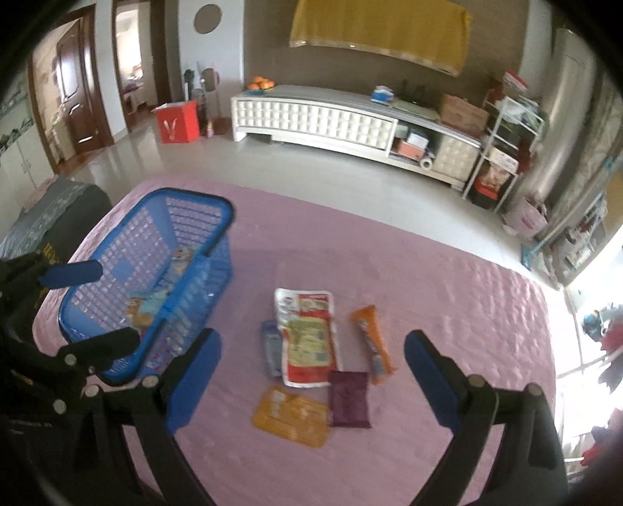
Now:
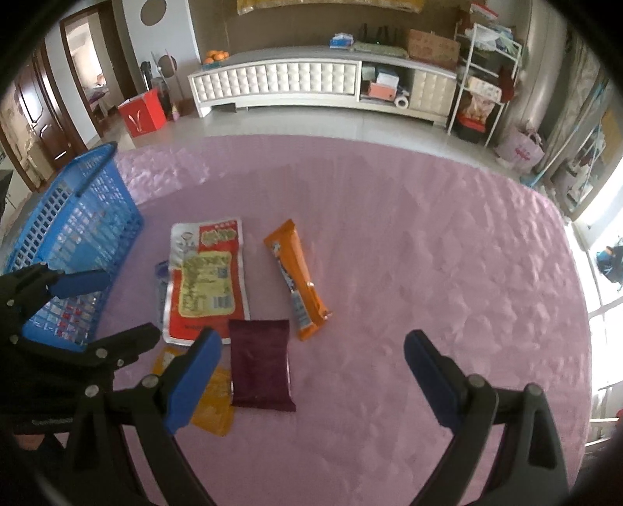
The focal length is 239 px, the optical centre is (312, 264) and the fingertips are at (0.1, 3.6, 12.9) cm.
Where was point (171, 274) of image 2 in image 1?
[282, 332]
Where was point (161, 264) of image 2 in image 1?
[268, 322]
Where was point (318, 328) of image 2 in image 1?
[387, 378]
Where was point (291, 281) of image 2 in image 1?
[375, 349]
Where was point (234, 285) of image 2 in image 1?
[329, 346]
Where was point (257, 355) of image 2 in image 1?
[349, 394]
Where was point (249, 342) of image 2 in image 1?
[344, 386]
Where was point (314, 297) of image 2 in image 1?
[387, 359]
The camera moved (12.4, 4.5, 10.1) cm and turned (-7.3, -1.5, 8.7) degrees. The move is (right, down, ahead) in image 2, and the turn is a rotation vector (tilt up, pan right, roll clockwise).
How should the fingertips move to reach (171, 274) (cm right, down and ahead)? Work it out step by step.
In image 1: (282, 332)
Lens distortion: too large to triangulate
Estimated depth ≈ 21.6 cm
Right of the camera ≈ -14.6 cm
Down from the camera ≈ 1.0 cm
Offset = (right, down, depth) - fingertips = (-14.6, 1.0, 21.6) - (0.1, 3.6, 12.9) = (-14.7, -2.6, 8.7) cm
If I closed now, would that point be between the fingertips? no
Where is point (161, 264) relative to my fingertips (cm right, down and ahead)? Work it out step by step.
In image 1: (268, 322)
Lens distortion: too large to triangulate
Estimated depth ≈ 22.2 cm
Right of the camera ≈ -16.5 cm
Down from the camera ≈ 0.0 cm
Offset = (right, down, depth) - fingertips = (-16.5, 0.0, 22.2) - (0.1, 3.6, 12.9) = (-16.6, -3.6, 9.3) cm
If I closed now, would that point be between the fingertips? no
